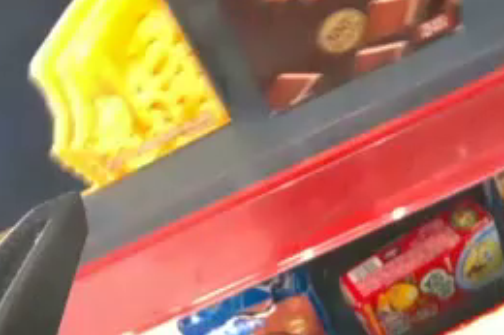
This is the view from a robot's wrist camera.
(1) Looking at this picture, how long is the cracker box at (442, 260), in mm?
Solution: I'd put the cracker box at (442, 260) at 143mm.
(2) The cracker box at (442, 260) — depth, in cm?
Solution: Estimated at 57.5cm.
